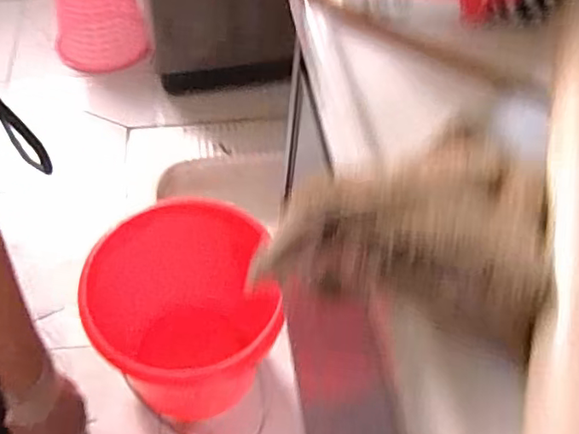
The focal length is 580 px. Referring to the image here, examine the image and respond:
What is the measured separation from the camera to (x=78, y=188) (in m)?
1.411

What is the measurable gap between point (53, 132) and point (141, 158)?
9.78 inches

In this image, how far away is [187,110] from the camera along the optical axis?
1.550m

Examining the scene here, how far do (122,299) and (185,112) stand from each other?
688 mm

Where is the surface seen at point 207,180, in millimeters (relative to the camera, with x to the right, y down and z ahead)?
(-210, -93, 1447)

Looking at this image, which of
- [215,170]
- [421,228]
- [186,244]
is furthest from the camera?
[215,170]

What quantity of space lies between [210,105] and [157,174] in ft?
0.798

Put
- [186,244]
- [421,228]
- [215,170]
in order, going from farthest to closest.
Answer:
[215,170] → [186,244] → [421,228]

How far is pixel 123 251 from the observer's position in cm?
94.0

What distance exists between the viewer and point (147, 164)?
1464 mm

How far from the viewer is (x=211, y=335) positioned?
3.627 feet

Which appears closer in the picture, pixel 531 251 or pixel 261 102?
pixel 531 251

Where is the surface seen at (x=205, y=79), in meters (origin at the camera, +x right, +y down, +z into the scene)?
(-0.228, -0.366, 1.522)

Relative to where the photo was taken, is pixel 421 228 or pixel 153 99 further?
pixel 153 99

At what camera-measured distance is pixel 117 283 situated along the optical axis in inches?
38.82

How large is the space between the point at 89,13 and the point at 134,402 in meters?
1.037

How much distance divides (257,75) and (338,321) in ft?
2.600

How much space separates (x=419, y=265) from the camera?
0.230 metres

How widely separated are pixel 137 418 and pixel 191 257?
0.294 meters

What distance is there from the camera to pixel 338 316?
2.973 feet

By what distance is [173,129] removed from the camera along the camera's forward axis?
1461 millimetres

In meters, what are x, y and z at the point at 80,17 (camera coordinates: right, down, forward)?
(-0.566, -0.542, 1.494)
